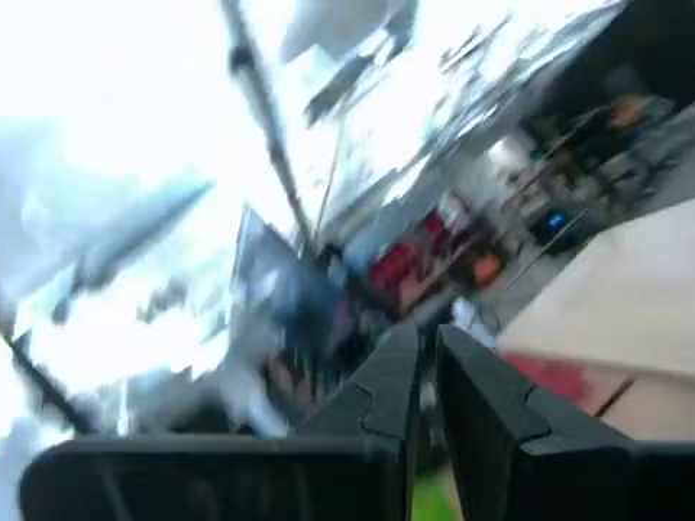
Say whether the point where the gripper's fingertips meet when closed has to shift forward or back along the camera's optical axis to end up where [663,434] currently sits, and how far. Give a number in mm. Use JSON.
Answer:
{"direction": "forward", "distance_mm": 312}

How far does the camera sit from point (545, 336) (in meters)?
0.407

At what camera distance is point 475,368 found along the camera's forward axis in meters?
0.082

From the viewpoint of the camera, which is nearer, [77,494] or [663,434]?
[77,494]

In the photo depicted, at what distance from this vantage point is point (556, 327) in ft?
1.309

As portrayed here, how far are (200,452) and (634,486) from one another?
3.7 cm

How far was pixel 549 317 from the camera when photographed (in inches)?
17.03

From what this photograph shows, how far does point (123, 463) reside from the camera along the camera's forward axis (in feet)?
0.119

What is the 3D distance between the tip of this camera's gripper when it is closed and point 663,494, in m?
0.072

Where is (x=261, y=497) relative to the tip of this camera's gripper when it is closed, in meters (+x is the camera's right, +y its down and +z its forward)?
(-0.026, -0.001, -0.072)

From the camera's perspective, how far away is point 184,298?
2.854 meters

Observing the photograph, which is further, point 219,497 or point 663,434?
point 663,434

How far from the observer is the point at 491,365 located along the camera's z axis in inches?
3.20

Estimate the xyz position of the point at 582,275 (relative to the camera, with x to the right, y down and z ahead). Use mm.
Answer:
(231, 15, 444)

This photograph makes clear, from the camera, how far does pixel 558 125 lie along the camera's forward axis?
3.298 m

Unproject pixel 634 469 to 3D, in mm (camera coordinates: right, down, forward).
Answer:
(25, 19, 39)

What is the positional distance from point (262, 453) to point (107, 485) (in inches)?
0.47

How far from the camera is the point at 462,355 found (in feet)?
0.278

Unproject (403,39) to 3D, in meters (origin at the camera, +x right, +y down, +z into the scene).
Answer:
(0.346, -1.355, 2.869)

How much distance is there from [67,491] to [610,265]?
44.9 cm

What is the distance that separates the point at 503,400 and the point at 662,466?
0.036m

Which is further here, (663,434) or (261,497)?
(663,434)
